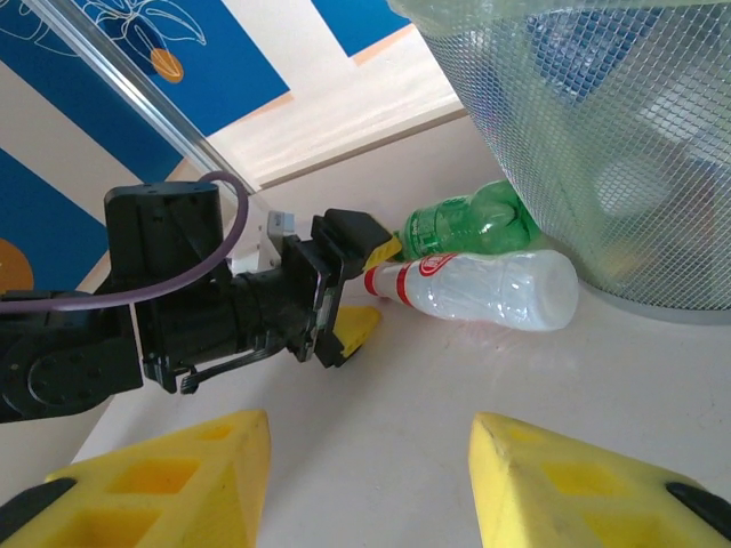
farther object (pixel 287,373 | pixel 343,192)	Pixel 343,192
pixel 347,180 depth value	68 centimetres
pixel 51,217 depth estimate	69 centimetres
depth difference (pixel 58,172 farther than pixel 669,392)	45 centimetres
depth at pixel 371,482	33 centimetres
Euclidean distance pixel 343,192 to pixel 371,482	44 centimetres
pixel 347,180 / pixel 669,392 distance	52 centimetres
